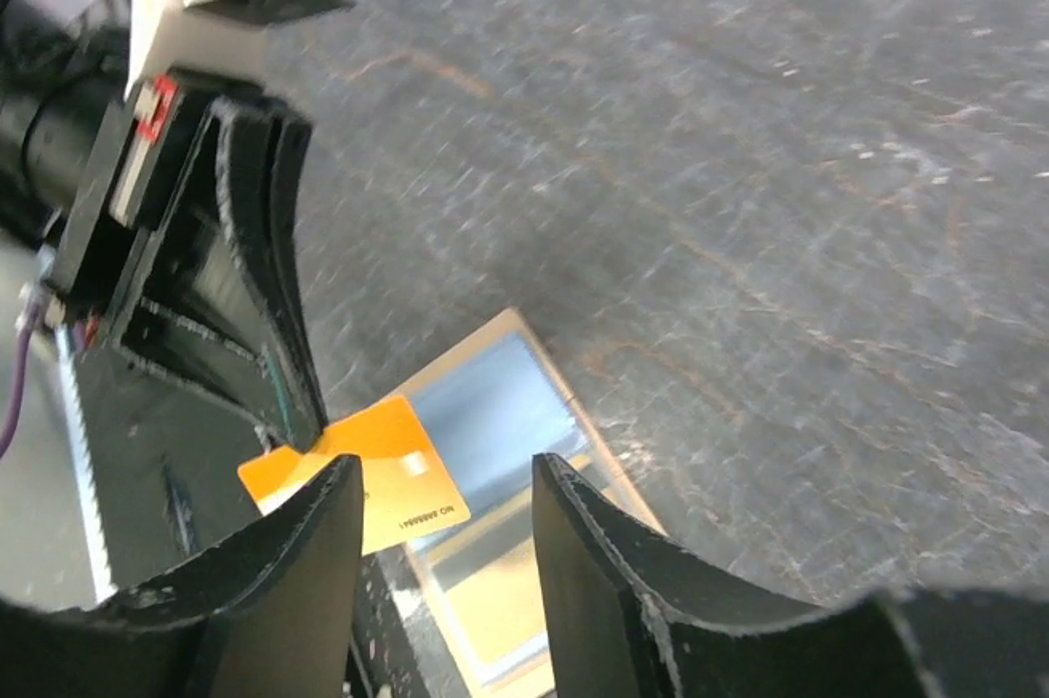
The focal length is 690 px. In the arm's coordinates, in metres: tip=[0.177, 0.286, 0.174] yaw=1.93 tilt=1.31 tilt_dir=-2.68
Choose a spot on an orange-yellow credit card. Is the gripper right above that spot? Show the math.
Orange-yellow credit card: pixel (415, 505)
Going straight down, the gripper lands at: (590, 571)
Gap right in the picture: about -0.050 m
Gap up in the picture: about 0.017 m
Picture right, in the arm's axes = (cos(yaw), sin(yaw)) = (cos(1.93), sin(1.93)) = (-0.352, 0.936)
Picture up, in the arm's axes = (-sin(yaw), cos(yaw)) = (-0.936, -0.352)
Move = gap right * picture right + gap up * picture up = -0.050 * (-0.352, 0.936) + 0.017 * (-0.936, -0.352) = (0.002, -0.053) m
Target = tip + move = (0.177, 0.286) + (0.002, -0.053) = (0.179, 0.233) m
Distance to move = sqrt(0.002^2 + (-0.053)^2) = 0.053 m
Lined up (within 0.02 m)? 0.053 >= 0.02, so no
